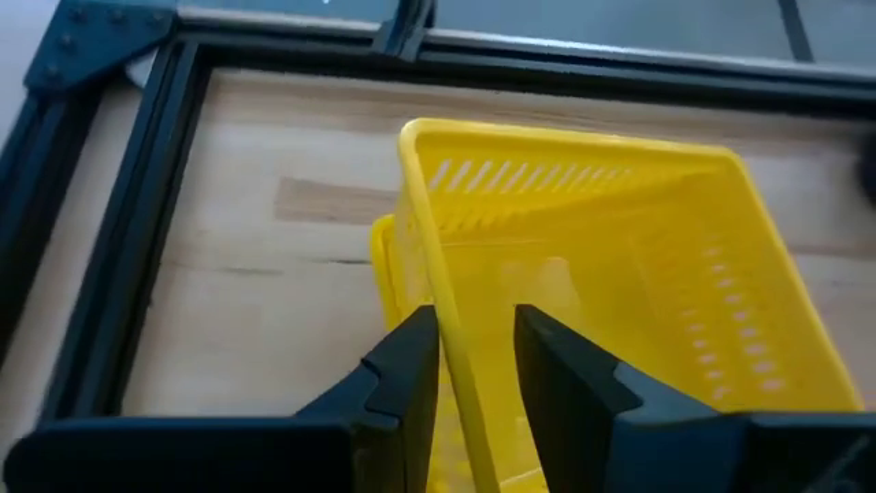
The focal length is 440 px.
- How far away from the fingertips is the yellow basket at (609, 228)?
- About 131mm
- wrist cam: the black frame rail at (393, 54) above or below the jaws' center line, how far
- 74mm up
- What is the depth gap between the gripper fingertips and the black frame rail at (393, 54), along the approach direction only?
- About 173mm
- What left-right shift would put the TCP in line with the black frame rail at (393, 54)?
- 38mm left
